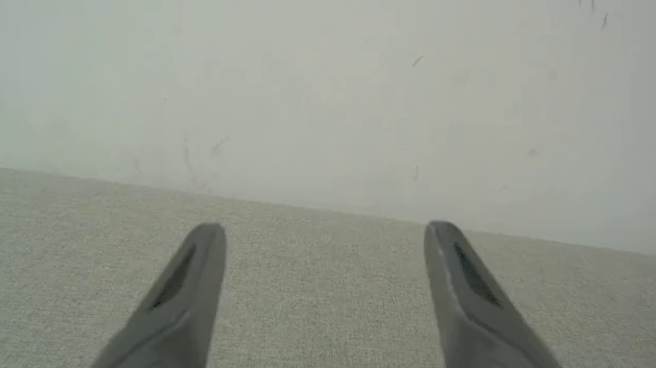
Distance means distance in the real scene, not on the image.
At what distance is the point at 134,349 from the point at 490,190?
1.909 feet

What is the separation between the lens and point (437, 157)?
1.952 feet

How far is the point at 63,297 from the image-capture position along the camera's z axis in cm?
30.2

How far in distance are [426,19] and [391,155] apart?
156 millimetres

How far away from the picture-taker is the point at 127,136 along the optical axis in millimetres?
602

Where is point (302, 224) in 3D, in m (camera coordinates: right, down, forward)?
(-0.021, 0.034, 0.431)

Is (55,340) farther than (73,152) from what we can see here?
No

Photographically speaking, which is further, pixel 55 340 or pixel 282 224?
pixel 282 224

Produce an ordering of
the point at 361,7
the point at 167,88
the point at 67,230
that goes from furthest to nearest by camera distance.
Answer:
the point at 167,88 → the point at 361,7 → the point at 67,230

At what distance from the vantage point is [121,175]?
2.050 feet

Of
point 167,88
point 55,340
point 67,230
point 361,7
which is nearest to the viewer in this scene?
point 55,340

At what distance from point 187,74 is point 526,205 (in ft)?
1.40

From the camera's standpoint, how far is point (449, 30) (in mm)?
533

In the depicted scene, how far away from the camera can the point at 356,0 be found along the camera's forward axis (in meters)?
0.52

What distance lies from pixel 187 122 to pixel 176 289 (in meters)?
0.53

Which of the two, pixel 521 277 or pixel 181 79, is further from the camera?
pixel 181 79

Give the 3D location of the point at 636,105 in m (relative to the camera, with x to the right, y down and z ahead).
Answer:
(0.344, -0.088, 0.557)

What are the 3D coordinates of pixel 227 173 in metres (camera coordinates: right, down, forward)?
(-0.120, -0.012, 0.618)

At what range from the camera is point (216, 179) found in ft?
2.04

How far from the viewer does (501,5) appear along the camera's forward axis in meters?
0.52

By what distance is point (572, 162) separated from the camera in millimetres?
590

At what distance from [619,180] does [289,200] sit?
0.40 m

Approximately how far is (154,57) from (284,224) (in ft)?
0.86
